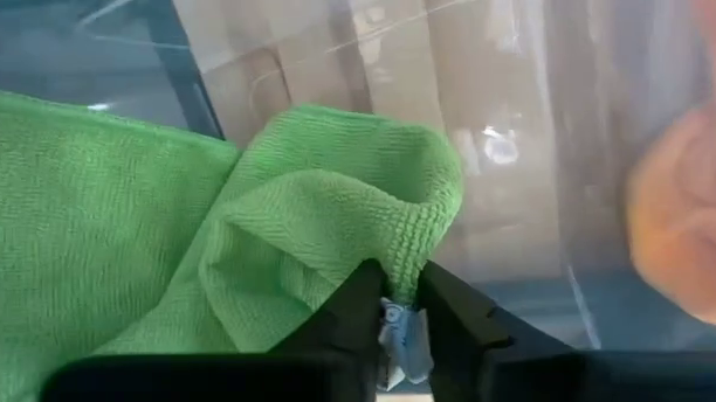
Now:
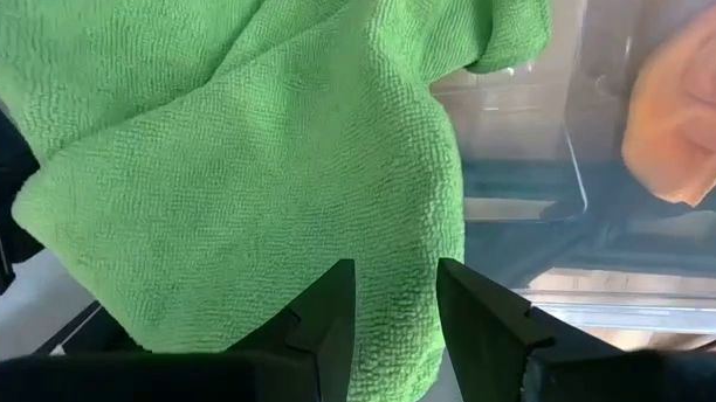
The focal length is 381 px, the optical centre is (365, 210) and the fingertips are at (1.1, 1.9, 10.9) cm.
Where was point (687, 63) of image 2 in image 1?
[678, 169]
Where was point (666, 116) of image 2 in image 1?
[670, 224]
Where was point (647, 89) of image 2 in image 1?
[642, 200]
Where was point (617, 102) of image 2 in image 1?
[613, 212]
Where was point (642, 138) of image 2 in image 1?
[652, 248]
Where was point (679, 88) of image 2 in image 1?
[676, 196]
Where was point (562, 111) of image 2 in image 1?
[556, 235]
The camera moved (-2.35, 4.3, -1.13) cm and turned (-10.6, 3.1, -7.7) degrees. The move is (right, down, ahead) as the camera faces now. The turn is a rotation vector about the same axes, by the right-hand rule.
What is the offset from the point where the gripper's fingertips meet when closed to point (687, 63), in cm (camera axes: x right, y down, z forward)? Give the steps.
Same point in image 1: (678, 169)
Lens distortion: small
With the camera's turn undone = (678, 169) rotated by (10.6, -3.1, 7.7) degrees = (660, 140)
Shift in y = 140 - 63 = 77 px
Pixels from centre = 140 - 210 = -70 px
Depth = (focal length * move down - pixels from centre * move ahead) / shift = (381 * 4.3 - (-70) * (-1.13)) / 77 = (1638.3 - 79.1) / 77 = 1559.2 / 77 = 20.2 cm
Right of the camera: about 17.3 cm
Down from the camera: about -7.9 cm
Offset = (right, down, depth) - fingertips = (17.3, -7.9, 20.2) - (1.1, 1.9, 10.9) = (16.2, -9.8, 9.3) cm
Between the fingers? no
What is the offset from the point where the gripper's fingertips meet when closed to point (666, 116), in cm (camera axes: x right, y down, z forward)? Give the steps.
Same point in image 1: (670, 224)
Lens distortion: small
With the camera's turn undone = (670, 224) rotated by (10.6, -3.1, 7.7) degrees = (638, 192)
Shift in y = 192 - 116 = 76 px
Pixels from centre = 192 - 210 = -18 px
Depth = (focal length * move down - pixels from centre * move ahead) / shift = (381 * 4.3 - (-18) * (-1.13)) / 76 = (1638.3 - 20.34) / 76 = 1617.96 / 76 = 21.3 cm
Right of the camera: about 17.1 cm
Down from the camera: about -5.3 cm
Offset = (right, down, depth) - fingertips = (17.1, -5.3, 21.3) - (1.1, 1.9, 10.9) = (16.0, -7.2, 10.4) cm
Between the fingers? no
